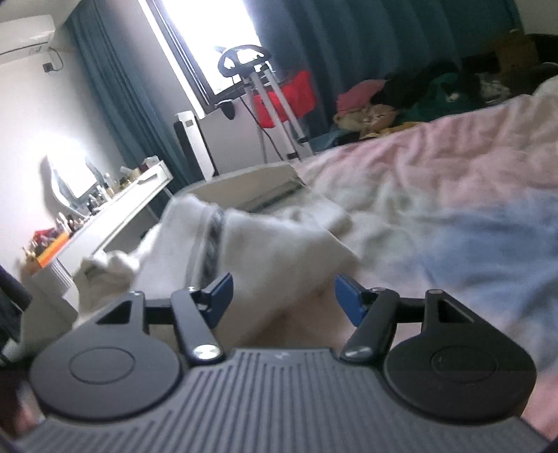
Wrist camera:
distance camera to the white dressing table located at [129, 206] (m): 1.355
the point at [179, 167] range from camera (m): 1.789
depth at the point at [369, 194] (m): 0.412
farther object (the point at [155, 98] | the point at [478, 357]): point at [155, 98]
